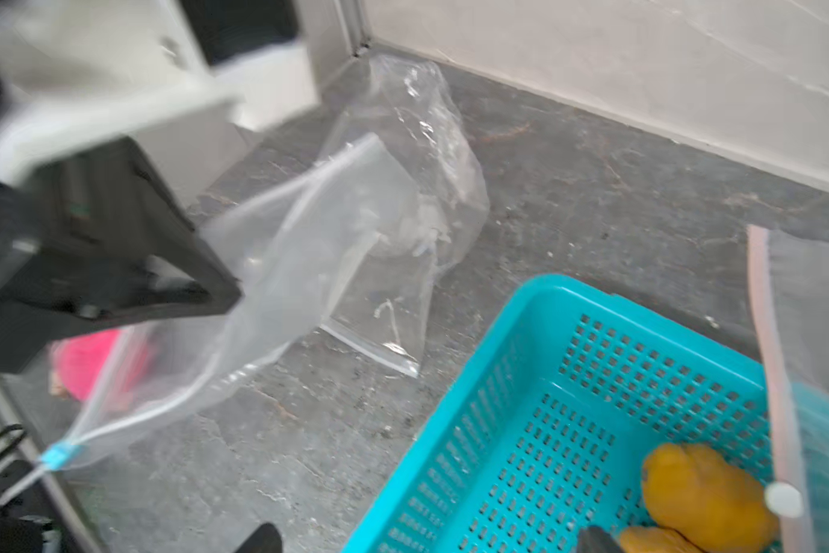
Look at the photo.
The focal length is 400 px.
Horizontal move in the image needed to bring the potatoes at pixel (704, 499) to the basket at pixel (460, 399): left.
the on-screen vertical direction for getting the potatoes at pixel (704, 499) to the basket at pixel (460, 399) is up
